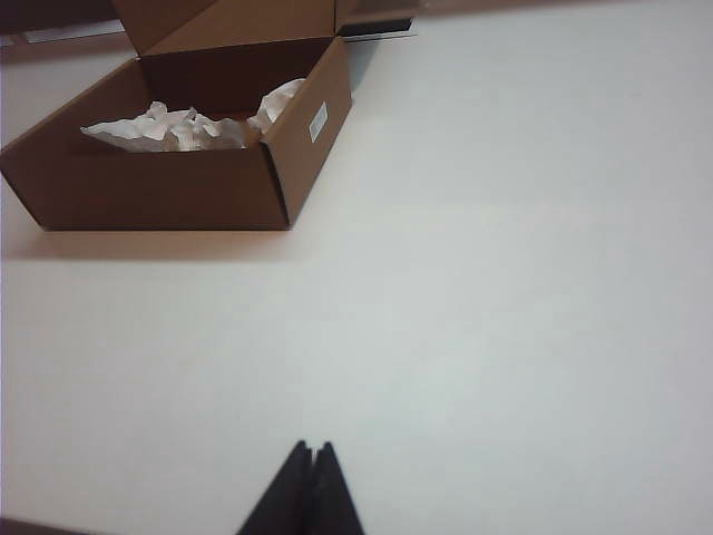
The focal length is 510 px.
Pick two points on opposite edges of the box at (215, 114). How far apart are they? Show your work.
Physical size ≈ 22.8 cm
Edges: (52, 114), (347, 114)
Size in the image = 347 − 52 = 295 px
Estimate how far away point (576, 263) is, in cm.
26.8
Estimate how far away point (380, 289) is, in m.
0.28
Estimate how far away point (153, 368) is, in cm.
26.0
